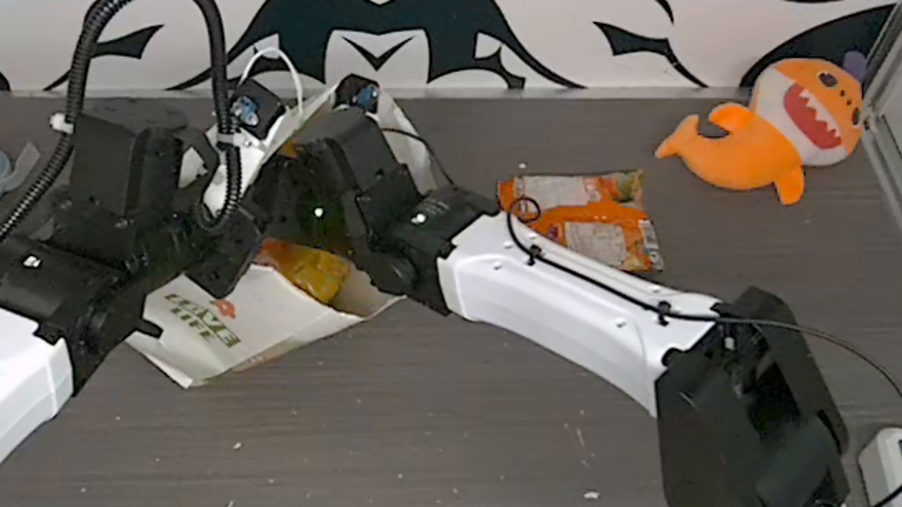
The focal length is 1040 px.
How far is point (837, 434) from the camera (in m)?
0.588
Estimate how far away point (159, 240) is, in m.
0.653
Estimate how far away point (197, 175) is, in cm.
72.3
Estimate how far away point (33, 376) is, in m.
0.523
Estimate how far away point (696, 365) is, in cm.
55.3
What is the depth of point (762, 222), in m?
1.119
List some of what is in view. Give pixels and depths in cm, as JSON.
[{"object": "orange shark plush toy", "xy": [809, 110], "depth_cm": 111.2}]
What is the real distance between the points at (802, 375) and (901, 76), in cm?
80.5
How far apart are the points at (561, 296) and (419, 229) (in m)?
0.120
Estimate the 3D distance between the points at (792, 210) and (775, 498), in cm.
64.9
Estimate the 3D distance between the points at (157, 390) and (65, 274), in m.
0.419
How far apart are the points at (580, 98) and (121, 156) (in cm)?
81.1
